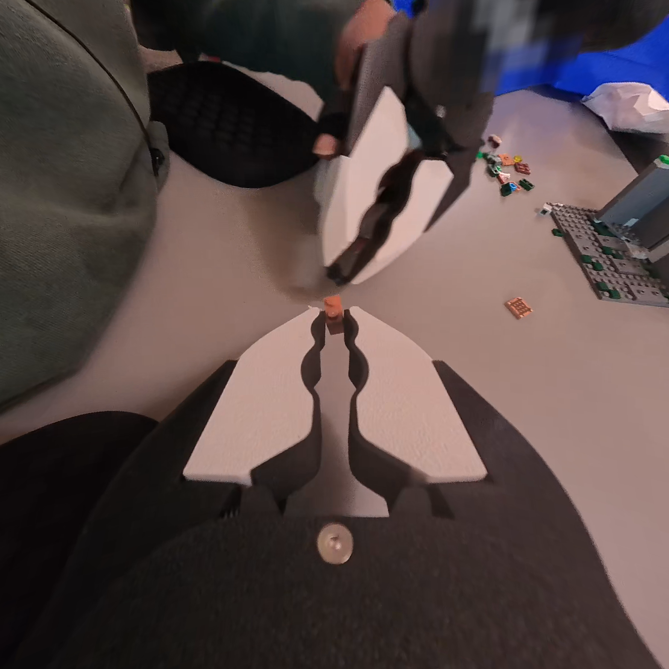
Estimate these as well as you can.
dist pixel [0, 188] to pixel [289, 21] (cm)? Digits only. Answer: 21.5
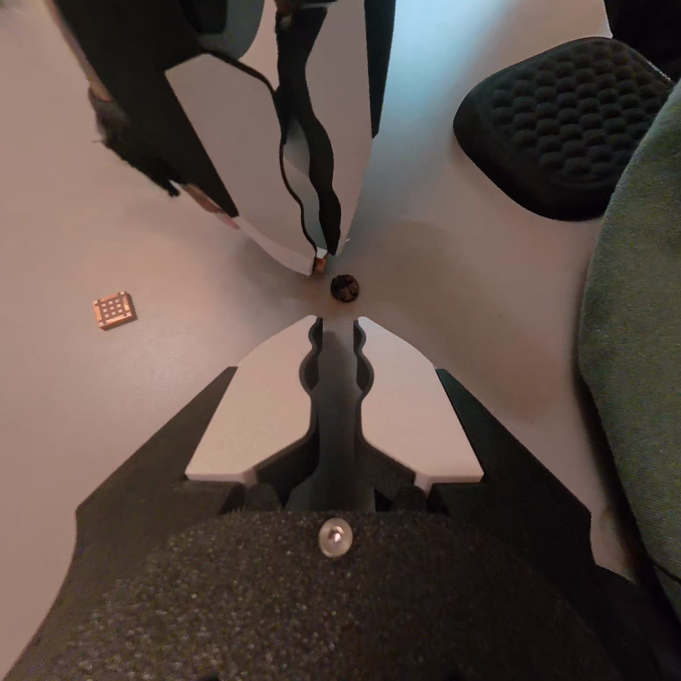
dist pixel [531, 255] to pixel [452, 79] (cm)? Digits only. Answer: 16.5
